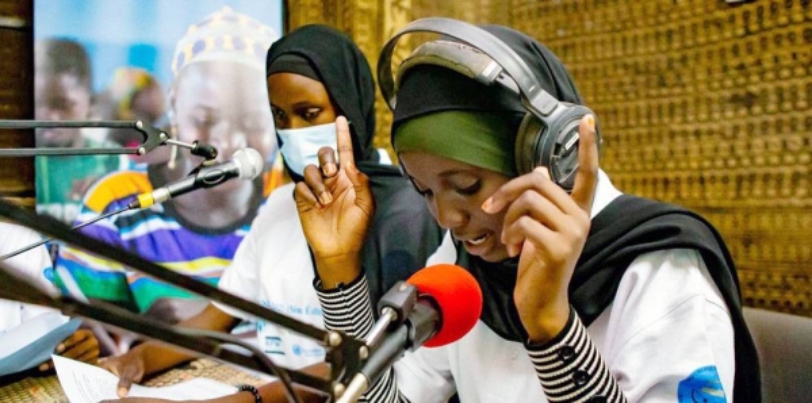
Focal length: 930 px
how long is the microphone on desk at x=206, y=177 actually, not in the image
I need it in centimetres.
Tip to tip, the microphone on desk at x=206, y=177 measures about 14.4 centimeters.
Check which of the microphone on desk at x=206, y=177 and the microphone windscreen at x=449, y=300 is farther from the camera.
Of the microphone on desk at x=206, y=177 and the microphone windscreen at x=449, y=300, the more distant from the viewpoint is the microphone on desk.
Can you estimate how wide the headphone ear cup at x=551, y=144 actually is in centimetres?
The span of the headphone ear cup at x=551, y=144 from edge to edge is 7.6 centimeters.
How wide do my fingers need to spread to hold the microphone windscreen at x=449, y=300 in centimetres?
The microphone windscreen at x=449, y=300 is approximately 5.6 centimeters in width.
